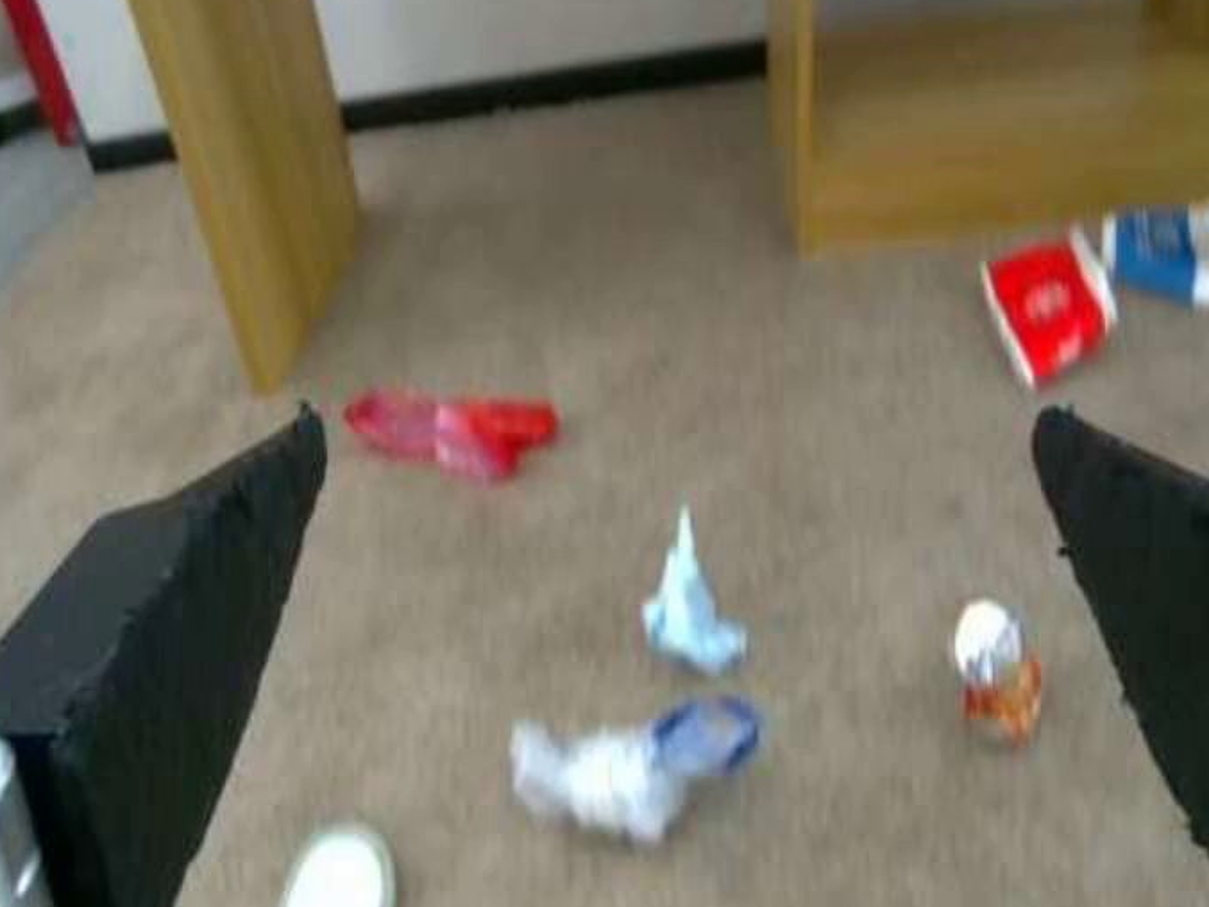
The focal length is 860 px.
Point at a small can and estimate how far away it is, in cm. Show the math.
Pixel: (997, 664)
Edges: (960, 680), (1037, 665)
Span in pixels = sqrt((1037 - 960)^2 + (680 - 665)^2) = 78 px
True span ≈ 5.4 cm
Distance from the camera = focal length * true span / span in pixels = 860 * 5.4 / 78 = 59.5 cm
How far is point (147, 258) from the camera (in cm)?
131.3
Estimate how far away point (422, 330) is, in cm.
107.2
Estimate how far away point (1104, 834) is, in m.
0.563
